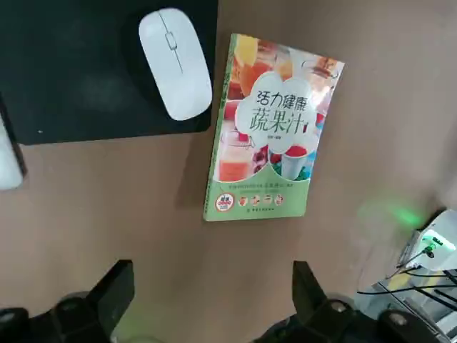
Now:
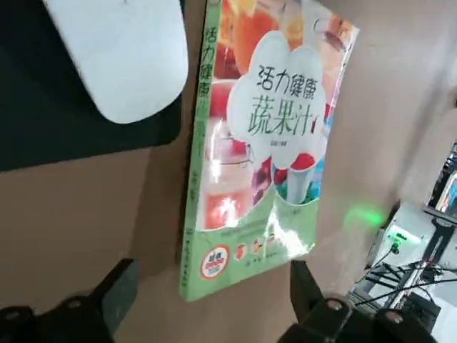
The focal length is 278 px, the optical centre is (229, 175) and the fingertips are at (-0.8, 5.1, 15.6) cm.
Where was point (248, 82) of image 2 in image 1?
[250, 100]
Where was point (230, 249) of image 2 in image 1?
[235, 197]
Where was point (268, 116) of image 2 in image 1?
[265, 120]
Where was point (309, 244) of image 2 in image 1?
[300, 210]
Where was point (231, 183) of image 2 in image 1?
[237, 157]
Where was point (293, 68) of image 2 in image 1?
[285, 91]
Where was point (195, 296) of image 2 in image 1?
[211, 219]
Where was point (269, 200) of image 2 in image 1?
[266, 173]
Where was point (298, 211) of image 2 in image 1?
[290, 185]
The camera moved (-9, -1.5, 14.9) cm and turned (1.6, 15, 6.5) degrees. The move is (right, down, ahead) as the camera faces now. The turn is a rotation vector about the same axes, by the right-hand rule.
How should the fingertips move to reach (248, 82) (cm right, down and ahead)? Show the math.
Same point in image 1: (250, 100)
Lens distortion: small
Without the rotation = (250, 100) rotated by (-1.6, -15, -6.5) degrees = (168, 109)
Parallax in x = 168 - 248 = -80 px
Pixels from centre = 168 - 229 = -61 px
Depth = (focal length * move right - pixels from centre * move ahead) / parallax = (278 * (-9) - (-61) * 14.9) / (-80) = (-2502 - (-908.9)) / (-80) = -1593.1 / (-80) = 19.9 cm
Right of the camera = (x - centre x) * depth / focal length = (248 - 229) * 19.9 / 278 = 1.4 cm
Down from the camera = (y - centre y) * depth / focal length = (82 - 175) * 19.9 / 278 = -6.7 cm
Offset = (right, down, depth) - fingertips = (1.4, -6.7, 19.9) - (-0.8, 5.1, 15.6) = (2.2, -11.8, 4.3) cm
Is that point where the fingertips would close? no
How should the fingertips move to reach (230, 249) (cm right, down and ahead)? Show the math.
Same point in image 1: (235, 197)
Lens distortion: small
Without the rotation = (235, 197) rotated by (-1.6, -15, -6.5) degrees = (164, 209)
Parallax in x = 164 - 230 = -66 px
Pixels from centre = 164 - 229 = -65 px
Depth = (focal length * move right - pixels from centre * move ahead) / parallax = (278 * (-9) - (-65) * 14.9) / (-66) = (-2502 - (-968.5)) / (-66) = -1533.5 / (-66) = 23.2 cm
Right of the camera = (x - centre x) * depth / focal length = (230 - 229) * 23.2 / 278 = 0.1 cm
Down from the camera = (y - centre y) * depth / focal length = (249 - 175) * 23.2 / 278 = 6.2 cm
Offset = (right, down, depth) - fingertips = (0.1, 6.2, 23.2) - (-0.8, 5.1, 15.6) = (0.9, 1.1, 7.6) cm
Is that point where the fingertips would close? no
